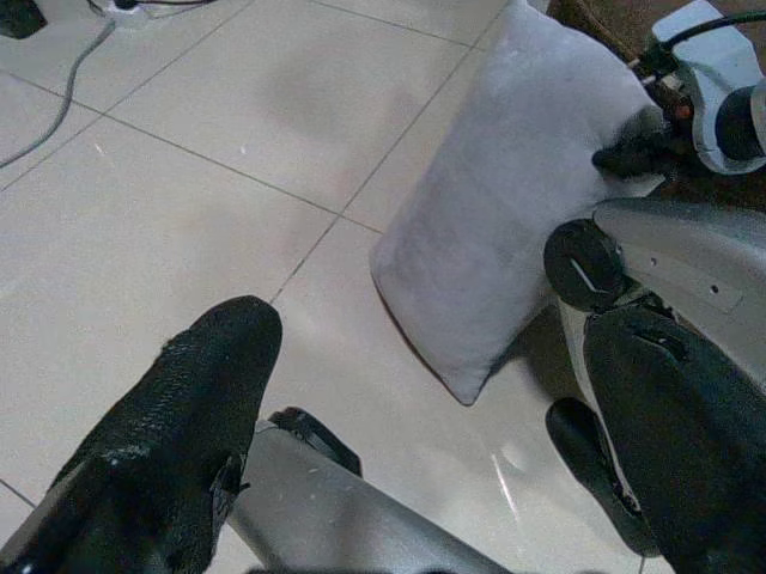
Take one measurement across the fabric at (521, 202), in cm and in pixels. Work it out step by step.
True size: about 41.5 cm
Edge pixels: (431, 366), (606, 49)
Size in pixels = sqrt((606 - 431)^2 + (366 - 49)^2) = 362 px
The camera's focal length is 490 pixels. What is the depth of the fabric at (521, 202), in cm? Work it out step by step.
Distance = focal length * true size / size in pixels = 490 * 41.5 / 362 = 56.2 cm
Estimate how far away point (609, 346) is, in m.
0.09
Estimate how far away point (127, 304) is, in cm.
74.1
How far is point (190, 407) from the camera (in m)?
0.07
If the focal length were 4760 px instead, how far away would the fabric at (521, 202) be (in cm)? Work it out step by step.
Distance = focal length * true size / size in pixels = 4760 * 41.5 / 362 = 545.7 cm
